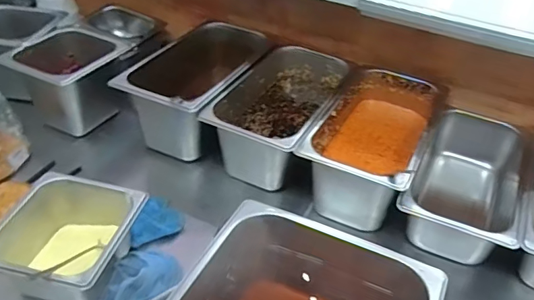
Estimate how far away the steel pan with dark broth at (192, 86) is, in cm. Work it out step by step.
Endpoints: (140, 128), (272, 44)
Real span ~ 32.1 cm
Span in the image = sqrt((272 - 140)**2 + (128 - 44)**2) = 156 px
Focal length ~ 480 px
Depth = focal length * real span / span in the image = 480 * 32.1 / 156 = 98.8 cm
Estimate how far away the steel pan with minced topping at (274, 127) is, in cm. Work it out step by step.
Endpoints: (305, 48), (231, 177)
Real span ~ 28.8 cm
Span in the image = sqrt((305 - 231)**2 + (177 - 48)**2) = 149 px
Depth = focal length * real span / span in the image = 480 * 28.8 / 149 = 92.8 cm
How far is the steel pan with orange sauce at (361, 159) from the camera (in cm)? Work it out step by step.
Endpoints: (395, 71), (327, 220)
Real span ~ 29.7 cm
Span in the image = sqrt((395 - 327)**2 + (220 - 71)**2) = 164 px
Depth = focal length * real span / span in the image = 480 * 29.7 / 164 = 86.9 cm
